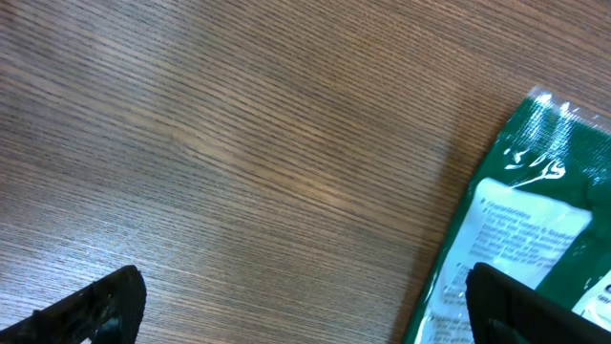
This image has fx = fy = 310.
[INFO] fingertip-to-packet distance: 149 mm
